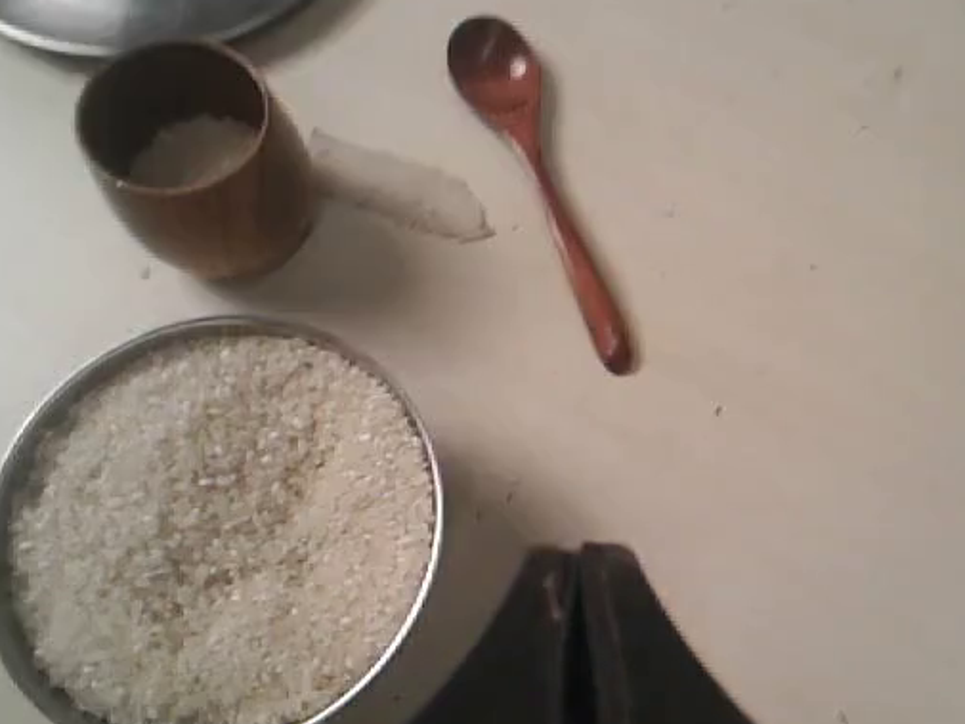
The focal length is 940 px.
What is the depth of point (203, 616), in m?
0.29
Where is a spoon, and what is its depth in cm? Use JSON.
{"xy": [493, 62], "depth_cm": 42.6}
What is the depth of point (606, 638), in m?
0.09
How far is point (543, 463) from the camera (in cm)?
37.3
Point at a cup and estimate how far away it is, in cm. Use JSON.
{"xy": [237, 220], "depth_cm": 33.5}
